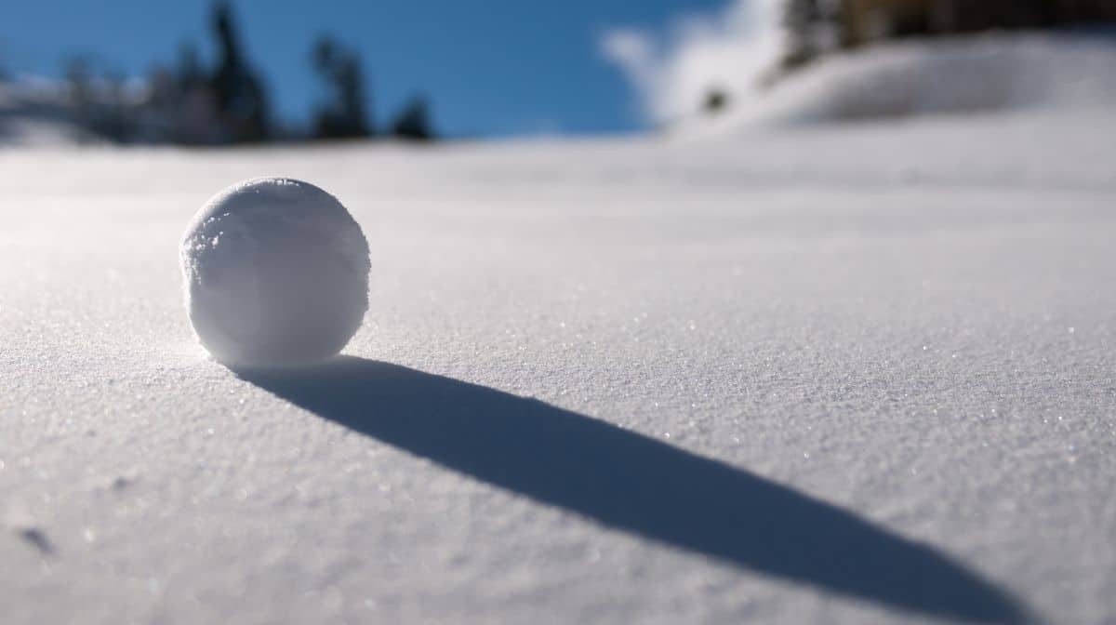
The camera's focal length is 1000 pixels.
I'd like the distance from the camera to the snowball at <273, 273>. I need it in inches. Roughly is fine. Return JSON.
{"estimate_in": 17}

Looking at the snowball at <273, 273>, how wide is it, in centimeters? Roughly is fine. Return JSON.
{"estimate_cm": 8}

